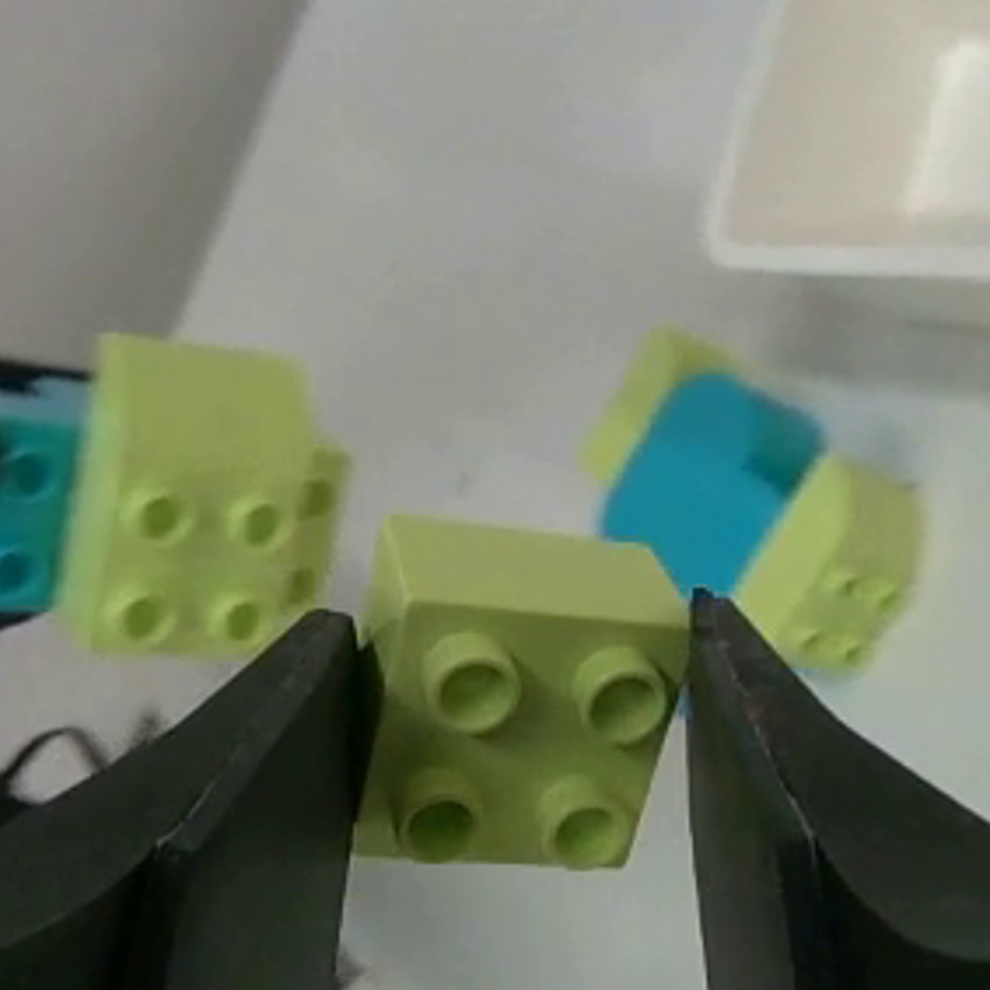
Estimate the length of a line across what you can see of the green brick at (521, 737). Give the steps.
Physical span: about 3.5 cm
Edge pixels: (514, 861), (534, 532)
Span in pixels = sqrt((534 - 514)^2 + (861 - 532)^2) = 330 px
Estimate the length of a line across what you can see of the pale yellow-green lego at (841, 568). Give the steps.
Physical span: about 3.6 cm
Edge pixels: (773, 525), (900, 606)
Span in pixels = sqrt((900 - 773)^2 + (606 - 525)^2) = 151 px
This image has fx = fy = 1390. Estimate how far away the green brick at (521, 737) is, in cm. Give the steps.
Distance = focal length * physical span / span in pixels = 1390 * 3.5 / 330 = 14.7 cm
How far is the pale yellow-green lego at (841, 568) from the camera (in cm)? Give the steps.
Distance = focal length * physical span / span in pixels = 1390 * 3.6 / 151 = 33.1 cm
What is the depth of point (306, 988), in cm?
10.8
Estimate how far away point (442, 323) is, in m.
0.525
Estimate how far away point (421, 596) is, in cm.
13.5
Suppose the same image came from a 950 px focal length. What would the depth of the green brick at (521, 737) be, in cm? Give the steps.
Distance = focal length * physical span / span in pixels = 950 * 3.5 / 330 = 10.1 cm
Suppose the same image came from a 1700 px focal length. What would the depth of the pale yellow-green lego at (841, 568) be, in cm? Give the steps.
Distance = focal length * physical span / span in pixels = 1700 * 3.6 / 151 = 40.5 cm
